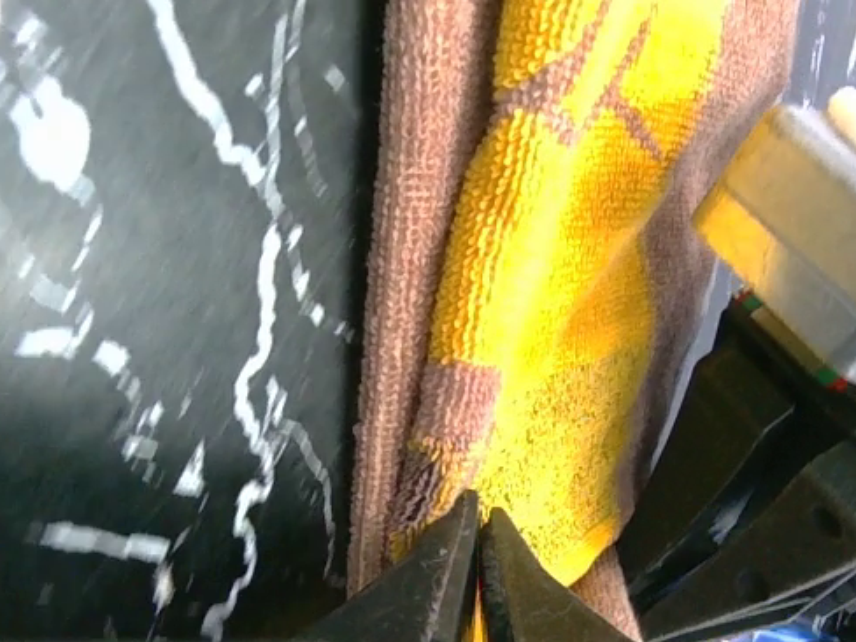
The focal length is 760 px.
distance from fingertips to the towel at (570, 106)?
7.7 cm

